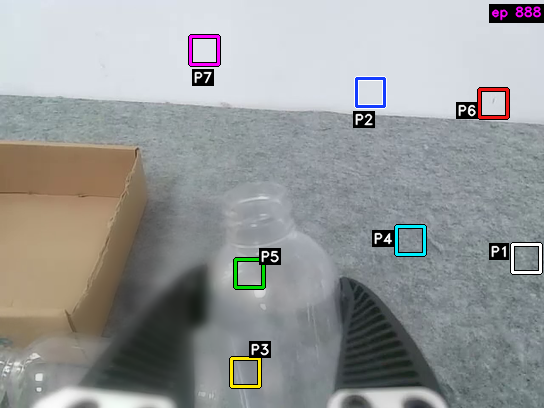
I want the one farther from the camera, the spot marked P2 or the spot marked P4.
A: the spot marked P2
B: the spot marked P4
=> A
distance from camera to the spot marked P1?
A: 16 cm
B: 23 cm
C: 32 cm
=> C
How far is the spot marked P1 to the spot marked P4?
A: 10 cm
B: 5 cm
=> A
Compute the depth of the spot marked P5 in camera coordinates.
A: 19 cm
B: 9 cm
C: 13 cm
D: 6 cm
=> C
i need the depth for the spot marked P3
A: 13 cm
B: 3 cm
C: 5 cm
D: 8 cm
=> A
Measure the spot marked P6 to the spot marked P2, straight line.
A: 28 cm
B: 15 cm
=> B
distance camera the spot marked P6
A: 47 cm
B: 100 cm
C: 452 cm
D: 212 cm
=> A
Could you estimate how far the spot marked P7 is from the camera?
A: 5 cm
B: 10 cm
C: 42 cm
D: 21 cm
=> C
